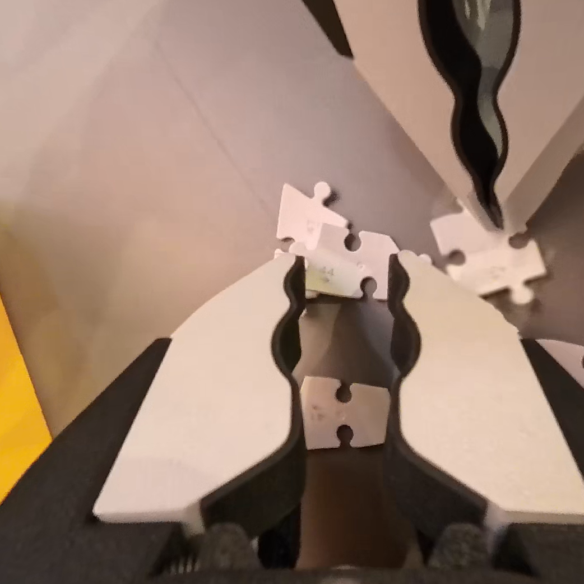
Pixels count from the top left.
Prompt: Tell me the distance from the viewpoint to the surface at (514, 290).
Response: 13.4 cm

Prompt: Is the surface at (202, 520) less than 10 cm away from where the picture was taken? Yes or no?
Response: Yes

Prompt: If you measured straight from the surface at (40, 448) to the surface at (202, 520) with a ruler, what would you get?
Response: 13.6 cm

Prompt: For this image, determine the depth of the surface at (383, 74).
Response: 10.4 cm

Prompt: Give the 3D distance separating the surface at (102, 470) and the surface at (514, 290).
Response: 11.9 cm

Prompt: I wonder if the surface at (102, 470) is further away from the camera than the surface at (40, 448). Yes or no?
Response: No

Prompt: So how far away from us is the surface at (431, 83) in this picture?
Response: 9.9 cm

